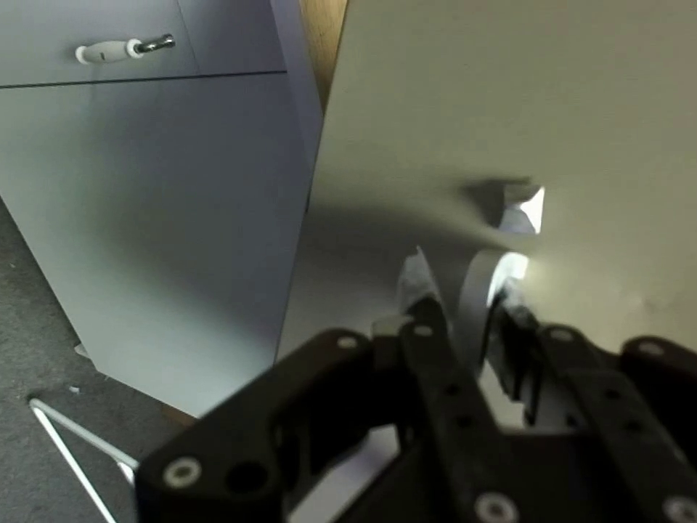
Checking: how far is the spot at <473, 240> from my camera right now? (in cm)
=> Approx. 18.2 cm.
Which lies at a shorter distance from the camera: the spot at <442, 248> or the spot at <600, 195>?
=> The spot at <600, 195>.
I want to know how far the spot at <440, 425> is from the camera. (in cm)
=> Approx. 8.7 cm.
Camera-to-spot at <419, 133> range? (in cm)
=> Approx. 18.0 cm.
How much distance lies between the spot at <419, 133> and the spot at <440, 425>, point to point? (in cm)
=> Approx. 11.6 cm.
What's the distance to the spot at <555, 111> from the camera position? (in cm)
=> Approx. 15.8 cm.
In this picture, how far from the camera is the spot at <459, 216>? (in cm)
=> Approx. 18.2 cm.
